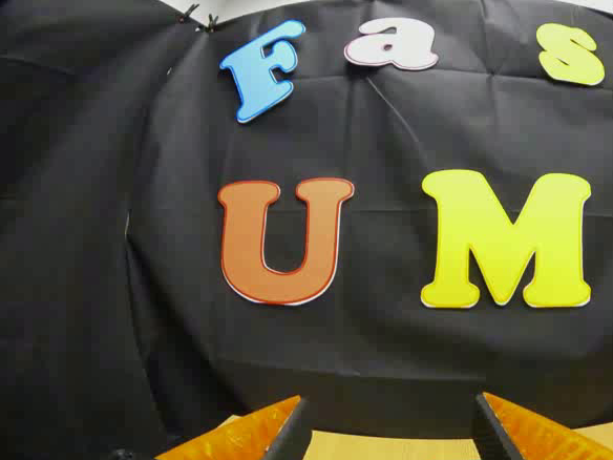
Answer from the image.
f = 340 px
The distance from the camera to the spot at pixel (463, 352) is 52 cm.
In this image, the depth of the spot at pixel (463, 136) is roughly 58 cm.
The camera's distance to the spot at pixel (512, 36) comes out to 59 cm.
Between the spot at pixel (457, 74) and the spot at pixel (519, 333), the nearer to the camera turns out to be the spot at pixel (519, 333).
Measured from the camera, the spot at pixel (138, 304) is 72 cm away.
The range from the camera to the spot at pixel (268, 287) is 66 cm.
